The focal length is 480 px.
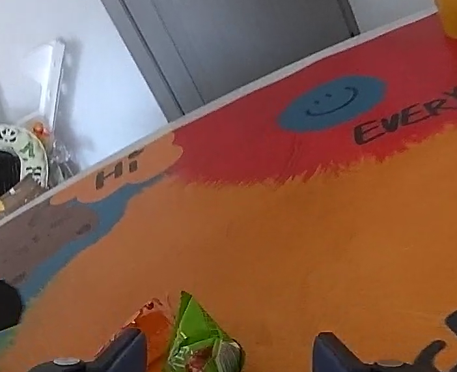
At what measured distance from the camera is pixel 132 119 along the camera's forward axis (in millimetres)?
1920

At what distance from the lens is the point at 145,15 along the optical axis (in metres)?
1.751

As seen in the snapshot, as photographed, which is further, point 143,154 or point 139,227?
point 143,154

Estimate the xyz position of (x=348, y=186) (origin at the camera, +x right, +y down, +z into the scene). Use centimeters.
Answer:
(7.4, -0.1, 29.3)

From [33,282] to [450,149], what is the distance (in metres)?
0.325

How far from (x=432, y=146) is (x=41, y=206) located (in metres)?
0.399

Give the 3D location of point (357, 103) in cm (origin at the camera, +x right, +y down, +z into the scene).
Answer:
(10.3, -6.7, 37.7)

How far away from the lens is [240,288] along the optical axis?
26.0cm

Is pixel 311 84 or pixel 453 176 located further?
pixel 311 84

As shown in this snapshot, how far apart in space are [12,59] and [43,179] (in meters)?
0.511

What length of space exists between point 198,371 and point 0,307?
0.237 ft

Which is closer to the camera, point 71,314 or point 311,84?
point 71,314

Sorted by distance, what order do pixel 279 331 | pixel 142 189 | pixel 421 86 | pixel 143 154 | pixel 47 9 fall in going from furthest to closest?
pixel 47 9, pixel 143 154, pixel 142 189, pixel 421 86, pixel 279 331

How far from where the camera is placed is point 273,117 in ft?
1.378

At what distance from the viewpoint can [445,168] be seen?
265 mm

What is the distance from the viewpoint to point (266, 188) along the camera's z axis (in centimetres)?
33.1

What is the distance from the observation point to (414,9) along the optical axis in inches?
52.10

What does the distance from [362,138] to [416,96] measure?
63 mm

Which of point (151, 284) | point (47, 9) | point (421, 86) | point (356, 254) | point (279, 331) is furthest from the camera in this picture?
point (47, 9)

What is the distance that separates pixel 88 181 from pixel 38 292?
0.543 feet

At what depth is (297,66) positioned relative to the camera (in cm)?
50.7

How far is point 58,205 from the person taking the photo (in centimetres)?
47.8

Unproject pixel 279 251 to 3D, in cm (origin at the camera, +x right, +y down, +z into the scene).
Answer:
(2.9, 3.6, 27.0)
